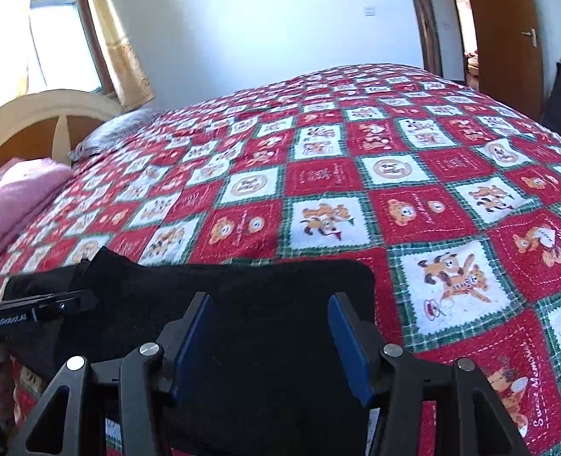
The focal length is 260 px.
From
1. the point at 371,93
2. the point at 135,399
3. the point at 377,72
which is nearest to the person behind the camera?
the point at 135,399

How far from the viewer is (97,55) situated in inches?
52.26

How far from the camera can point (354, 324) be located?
0.089m

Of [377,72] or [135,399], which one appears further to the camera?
[377,72]

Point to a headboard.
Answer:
(9,131)

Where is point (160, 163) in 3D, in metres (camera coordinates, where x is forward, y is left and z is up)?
(0.565, 0.281, 0.153)

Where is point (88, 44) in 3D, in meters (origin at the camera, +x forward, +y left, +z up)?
(1.233, 1.440, 1.411)

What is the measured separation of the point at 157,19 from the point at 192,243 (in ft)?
8.470

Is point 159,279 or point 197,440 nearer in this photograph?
point 197,440

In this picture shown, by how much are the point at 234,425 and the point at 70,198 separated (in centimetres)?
82.2

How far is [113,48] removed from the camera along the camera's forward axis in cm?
132.4

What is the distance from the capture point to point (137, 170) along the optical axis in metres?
0.579

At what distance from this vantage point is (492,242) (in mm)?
171

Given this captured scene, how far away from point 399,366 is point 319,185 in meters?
0.266

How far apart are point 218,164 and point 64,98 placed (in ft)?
4.680

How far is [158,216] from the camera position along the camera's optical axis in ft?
1.198

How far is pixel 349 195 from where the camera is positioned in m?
0.284

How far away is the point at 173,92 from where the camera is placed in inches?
84.04

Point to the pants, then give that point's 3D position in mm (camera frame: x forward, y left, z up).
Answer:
(266, 298), at (166, 9, -45)
